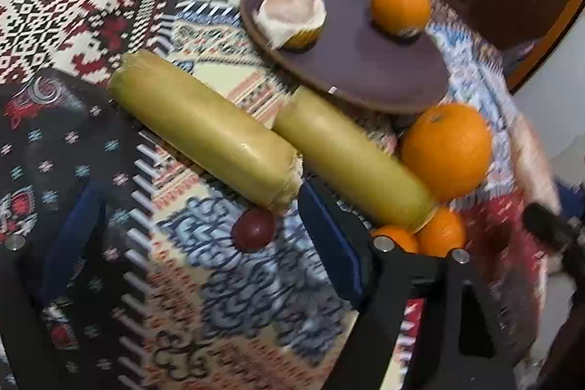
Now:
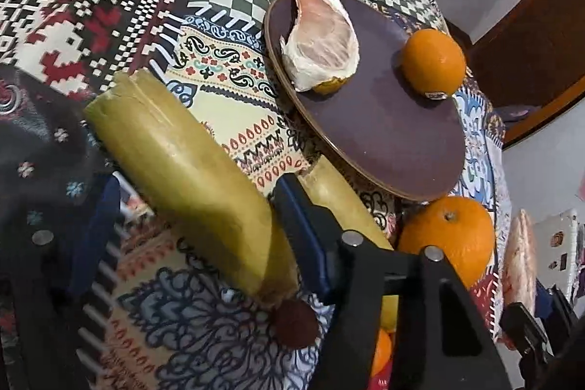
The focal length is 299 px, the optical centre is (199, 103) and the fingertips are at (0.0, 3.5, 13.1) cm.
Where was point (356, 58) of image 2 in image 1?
[323, 14]
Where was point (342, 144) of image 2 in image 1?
[325, 82]
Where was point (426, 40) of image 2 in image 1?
out of view
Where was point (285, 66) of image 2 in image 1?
[261, 32]
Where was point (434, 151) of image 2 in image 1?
[416, 73]
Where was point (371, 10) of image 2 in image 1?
out of view
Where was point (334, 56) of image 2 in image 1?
[300, 15]
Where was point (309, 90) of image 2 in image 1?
[284, 45]
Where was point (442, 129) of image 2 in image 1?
[421, 57]
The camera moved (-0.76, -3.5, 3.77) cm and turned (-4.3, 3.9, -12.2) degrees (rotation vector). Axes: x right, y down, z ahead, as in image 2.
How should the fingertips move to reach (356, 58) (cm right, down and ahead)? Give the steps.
Match in image 1: (323, 14)
Lens distortion: significant, but it mostly cancels in the depth
Without the rotation = (323, 14) rotated by (4.3, -3.9, 12.2) degrees = (320, 18)
Shift in y = 18 − 58 = -40 px
Pixels from centre = 18 − 103 = -85 px
Depth = (focal length × move down − pixels from centre × move ahead) ÷ shift = (299 × (-3.5) − (-85) × 3.77) ÷ (-40) = (-1046.5 − (-320.45)) ÷ (-40) = -726.05 ÷ (-40) = 18.2 cm
Right of the camera ≈ 10.7 cm
Down from the camera ≈ -3.1 cm
From the fingertips = (right, down, depth) − fingertips = (10.7, -3.1, 18.2) − (0.0, 3.5, 13.1) = (10.7, -6.6, 5.1) cm
Would closing now pinch that exact spot? no
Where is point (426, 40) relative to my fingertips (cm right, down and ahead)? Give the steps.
Match in image 1: out of view, so can't triangulate
Estimated depth ≈ 19.0 cm
Right of the camera ≈ 18.7 cm
Down from the camera ≈ -5.1 cm
From the fingertips = (right, down, depth) − fingertips = (18.7, -5.1, 19.0) − (0.0, 3.5, 13.1) = (18.7, -8.6, 5.9) cm
Would closing now pinch that exact spot? no
